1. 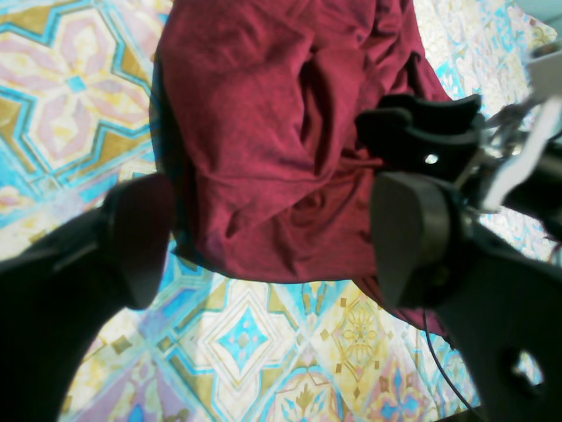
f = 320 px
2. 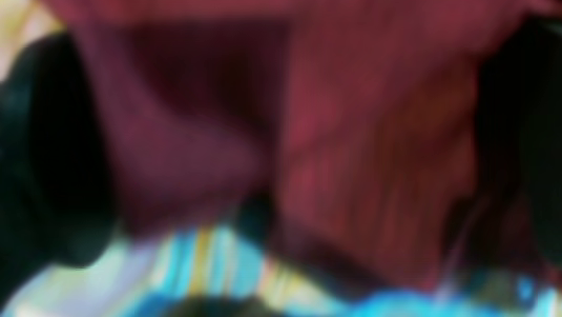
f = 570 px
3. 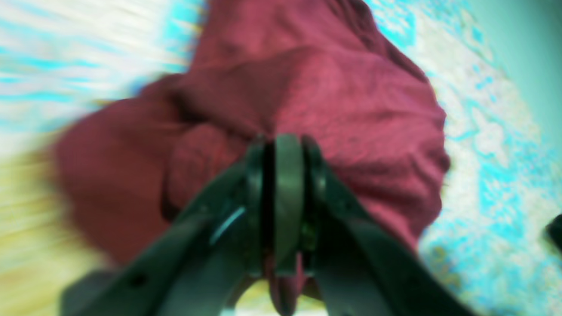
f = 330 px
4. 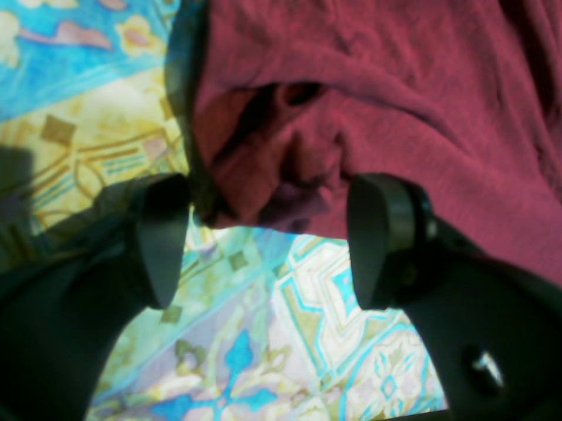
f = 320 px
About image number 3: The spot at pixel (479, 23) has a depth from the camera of 0.509 m.
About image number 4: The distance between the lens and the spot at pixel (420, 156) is 0.158 m.
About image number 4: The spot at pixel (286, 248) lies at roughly 0.142 m from the camera.
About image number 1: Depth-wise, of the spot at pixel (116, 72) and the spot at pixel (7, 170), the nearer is the spot at pixel (7, 170).
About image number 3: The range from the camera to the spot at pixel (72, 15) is 0.207 m.
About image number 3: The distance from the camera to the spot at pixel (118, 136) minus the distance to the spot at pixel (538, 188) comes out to -0.261 m.
